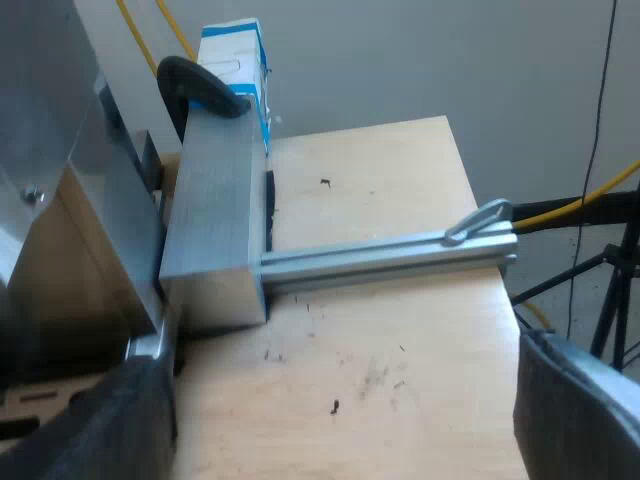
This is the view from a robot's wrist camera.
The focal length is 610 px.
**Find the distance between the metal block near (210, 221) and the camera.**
The camera is 56.0 cm from the metal block near (210, 221).

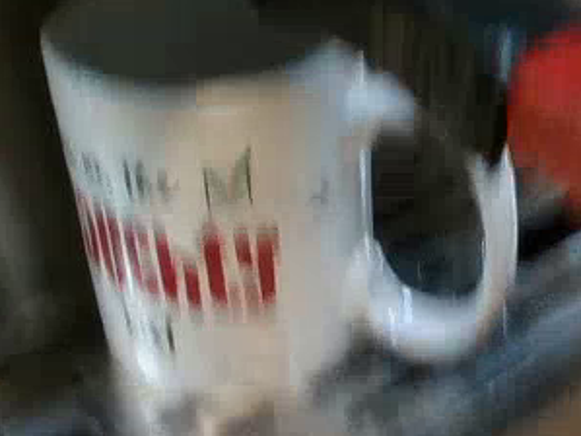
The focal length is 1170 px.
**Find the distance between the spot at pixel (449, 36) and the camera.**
The camera is 18.6 cm from the spot at pixel (449, 36).

